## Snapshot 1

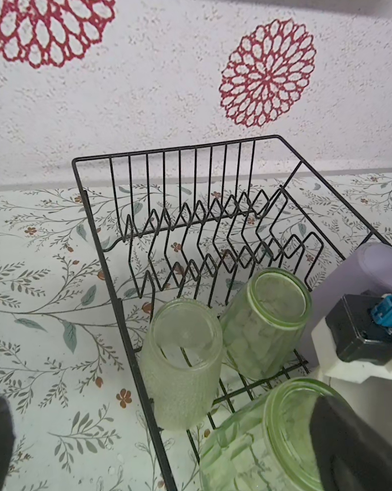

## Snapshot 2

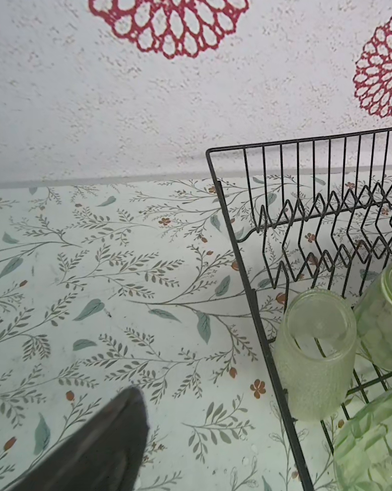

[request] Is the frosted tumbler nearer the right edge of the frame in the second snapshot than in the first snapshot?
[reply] yes
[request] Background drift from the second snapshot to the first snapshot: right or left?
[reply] left
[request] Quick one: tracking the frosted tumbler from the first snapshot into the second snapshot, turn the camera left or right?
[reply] right
